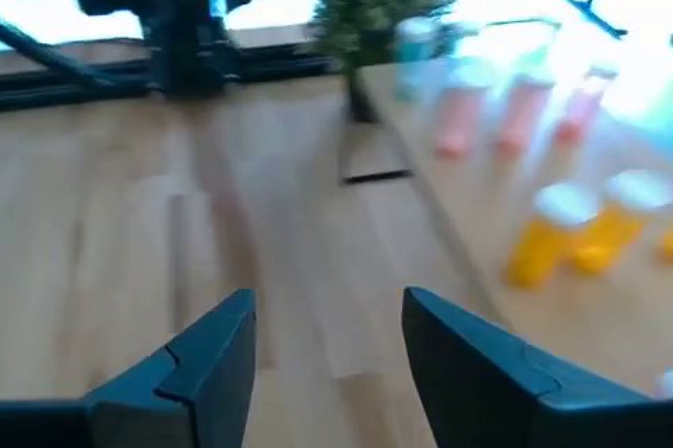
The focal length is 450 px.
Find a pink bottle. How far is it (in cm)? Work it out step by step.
Pixel: (534, 81)
Opposite edges: (509, 154), (538, 68)
Size in the image = √((538 - 509)² + (154 - 68)²) = 91 px
True size ≈ 6.4 cm
Depth = focal length · true size / size in the image = 450 · 6.4 / 91 = 31.6 cm
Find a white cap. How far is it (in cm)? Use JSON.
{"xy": [566, 204], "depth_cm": 22.1}
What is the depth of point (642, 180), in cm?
23.2
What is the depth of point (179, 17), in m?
0.596
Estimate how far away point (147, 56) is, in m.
0.735
